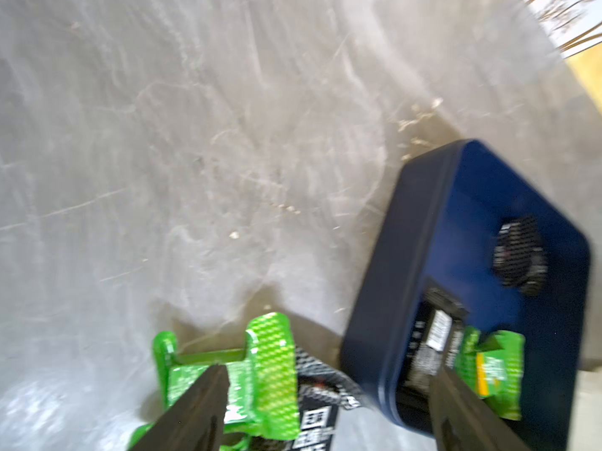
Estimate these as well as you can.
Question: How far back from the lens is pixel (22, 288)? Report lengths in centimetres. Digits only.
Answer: 15.5

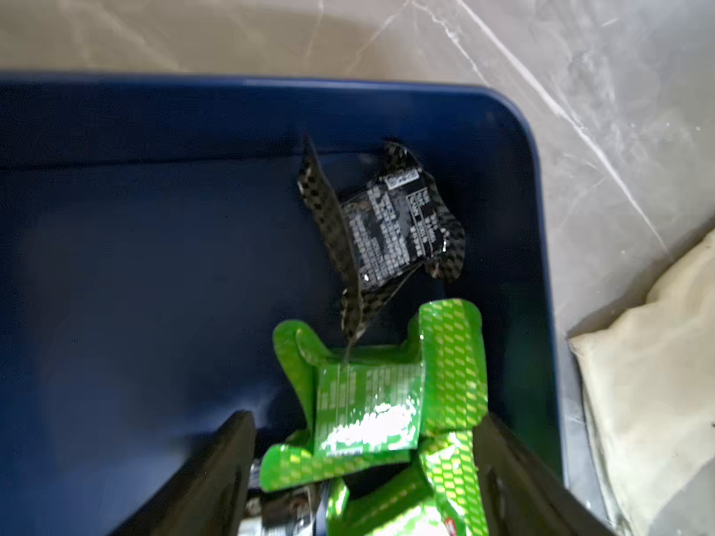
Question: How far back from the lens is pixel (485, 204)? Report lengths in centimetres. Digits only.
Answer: 10.5

